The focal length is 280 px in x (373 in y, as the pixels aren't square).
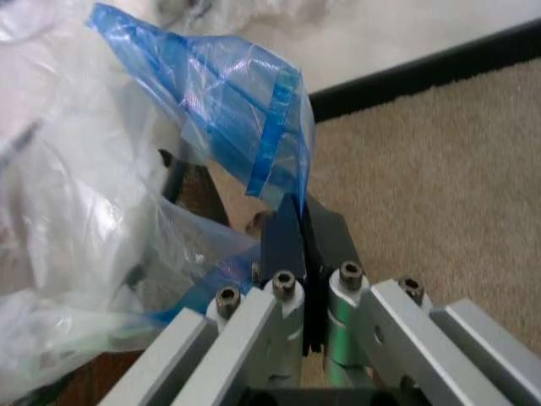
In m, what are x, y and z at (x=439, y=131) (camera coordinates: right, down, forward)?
(0.268, -0.086, 0.427)

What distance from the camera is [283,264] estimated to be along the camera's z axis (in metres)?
0.10

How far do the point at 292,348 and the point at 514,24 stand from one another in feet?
1.75

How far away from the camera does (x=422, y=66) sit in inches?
17.58

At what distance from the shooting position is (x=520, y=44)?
1.377 feet

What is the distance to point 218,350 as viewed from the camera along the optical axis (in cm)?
6.4

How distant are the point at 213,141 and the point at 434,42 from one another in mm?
443

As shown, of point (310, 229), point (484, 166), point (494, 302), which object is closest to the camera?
point (310, 229)

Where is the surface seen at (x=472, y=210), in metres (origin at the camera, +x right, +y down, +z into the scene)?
(0.266, 0.006, 0.354)

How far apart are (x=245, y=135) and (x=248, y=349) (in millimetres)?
82

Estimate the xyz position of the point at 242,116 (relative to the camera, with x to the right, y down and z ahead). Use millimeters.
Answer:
(-12, -31, 128)

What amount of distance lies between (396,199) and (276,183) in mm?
320

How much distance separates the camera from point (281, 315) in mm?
81

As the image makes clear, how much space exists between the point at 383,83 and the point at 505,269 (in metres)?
0.27

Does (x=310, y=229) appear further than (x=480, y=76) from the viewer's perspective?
No

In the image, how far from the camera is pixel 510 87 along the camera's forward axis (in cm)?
42.3

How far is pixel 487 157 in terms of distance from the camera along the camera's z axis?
382mm

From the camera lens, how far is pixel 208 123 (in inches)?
5.10

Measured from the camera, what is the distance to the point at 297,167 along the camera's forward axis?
0.13m

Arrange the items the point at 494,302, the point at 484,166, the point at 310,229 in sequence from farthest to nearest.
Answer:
the point at 484,166 → the point at 494,302 → the point at 310,229

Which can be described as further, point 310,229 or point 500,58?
point 500,58

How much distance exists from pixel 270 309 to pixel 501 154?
451 millimetres

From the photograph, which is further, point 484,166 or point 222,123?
point 484,166
